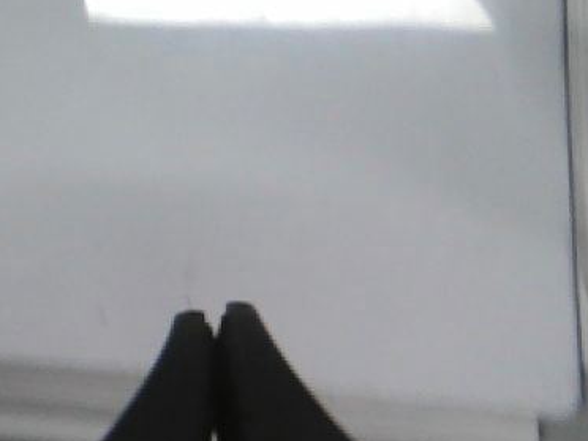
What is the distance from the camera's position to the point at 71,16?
19.5 cm

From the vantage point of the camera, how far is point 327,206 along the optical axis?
0.642ft

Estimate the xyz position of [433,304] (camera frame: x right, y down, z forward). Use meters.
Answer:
(0.033, 0.020, 0.194)

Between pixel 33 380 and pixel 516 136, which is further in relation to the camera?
pixel 516 136

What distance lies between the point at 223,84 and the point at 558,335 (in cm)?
10.1

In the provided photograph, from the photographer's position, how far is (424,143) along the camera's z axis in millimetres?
201

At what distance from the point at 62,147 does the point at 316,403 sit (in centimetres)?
12.3

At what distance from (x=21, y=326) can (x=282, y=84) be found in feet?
0.29

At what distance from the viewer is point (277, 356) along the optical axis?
0.325 ft

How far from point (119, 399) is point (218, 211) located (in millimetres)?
50

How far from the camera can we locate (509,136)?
20.3 centimetres

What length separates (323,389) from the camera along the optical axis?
18.8 centimetres

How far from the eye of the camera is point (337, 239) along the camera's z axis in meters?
0.19

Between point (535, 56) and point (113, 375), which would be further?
point (535, 56)

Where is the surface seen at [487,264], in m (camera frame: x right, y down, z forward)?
(0.047, 0.010, 0.197)

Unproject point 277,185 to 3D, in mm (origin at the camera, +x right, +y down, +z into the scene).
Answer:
(-4, -9, 195)

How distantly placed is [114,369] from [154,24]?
8.8 cm

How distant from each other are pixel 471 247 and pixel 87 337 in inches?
3.78

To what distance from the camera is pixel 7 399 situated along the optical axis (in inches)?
7.12

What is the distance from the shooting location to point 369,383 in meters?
0.19

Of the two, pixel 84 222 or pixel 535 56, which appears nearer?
pixel 84 222
